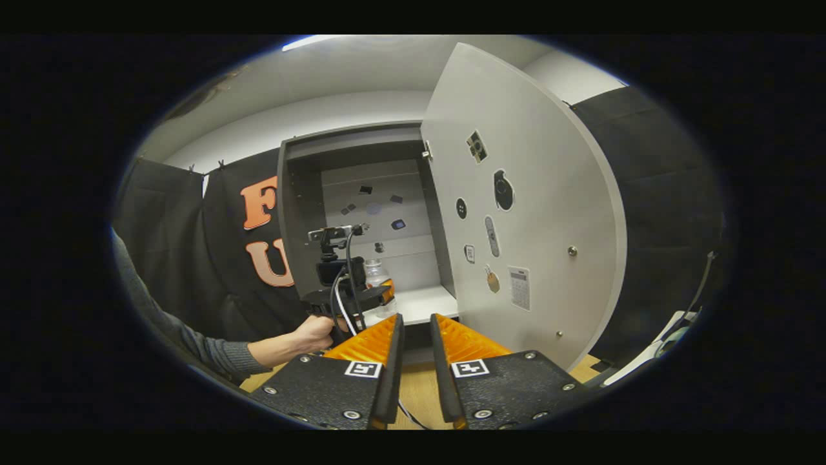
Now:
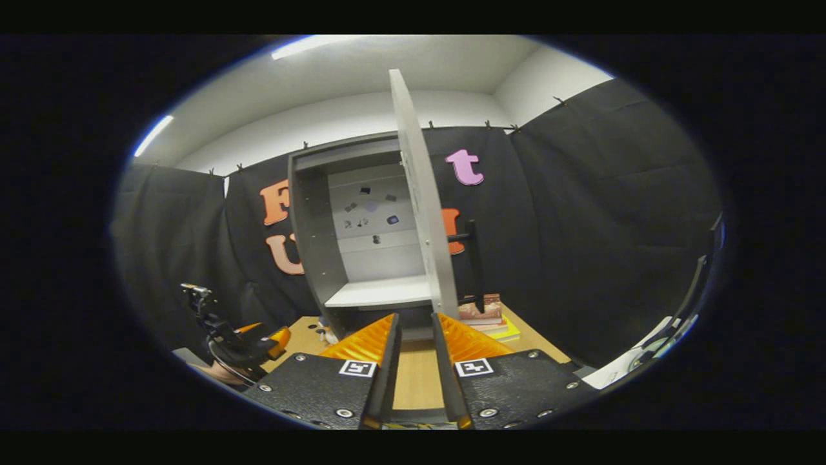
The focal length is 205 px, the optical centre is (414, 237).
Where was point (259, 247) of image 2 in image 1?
[238, 254]
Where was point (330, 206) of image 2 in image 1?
[323, 207]
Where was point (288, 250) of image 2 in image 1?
[271, 259]
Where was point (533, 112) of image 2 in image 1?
hidden
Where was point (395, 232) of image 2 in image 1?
[402, 238]
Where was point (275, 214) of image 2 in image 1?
[256, 217]
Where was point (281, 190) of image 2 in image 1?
[265, 190]
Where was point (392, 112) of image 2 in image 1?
[387, 110]
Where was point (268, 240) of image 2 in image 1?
[249, 247]
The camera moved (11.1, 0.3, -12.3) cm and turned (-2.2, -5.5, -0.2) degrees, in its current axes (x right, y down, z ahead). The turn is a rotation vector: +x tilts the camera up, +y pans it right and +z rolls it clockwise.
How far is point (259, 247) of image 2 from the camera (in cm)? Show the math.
Same point in image 1: (238, 254)
Lens distortion: too large to triangulate
Depth ≈ 107.3 cm
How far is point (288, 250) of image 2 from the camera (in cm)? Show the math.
Same point in image 1: (271, 259)
Lens distortion: too large to triangulate
Depth ≈ 110.6 cm
